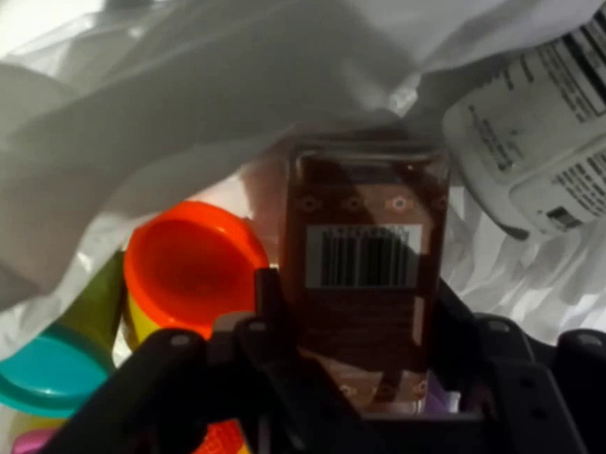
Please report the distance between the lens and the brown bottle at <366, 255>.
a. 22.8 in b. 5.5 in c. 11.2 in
b
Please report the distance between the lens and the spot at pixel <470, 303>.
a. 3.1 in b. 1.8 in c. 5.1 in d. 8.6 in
d
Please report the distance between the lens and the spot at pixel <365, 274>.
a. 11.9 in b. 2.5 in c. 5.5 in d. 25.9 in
c
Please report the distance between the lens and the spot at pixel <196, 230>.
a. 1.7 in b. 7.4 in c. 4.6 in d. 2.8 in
b
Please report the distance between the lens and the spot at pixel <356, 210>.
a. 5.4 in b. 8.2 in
a
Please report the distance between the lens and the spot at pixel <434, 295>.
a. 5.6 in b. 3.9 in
a
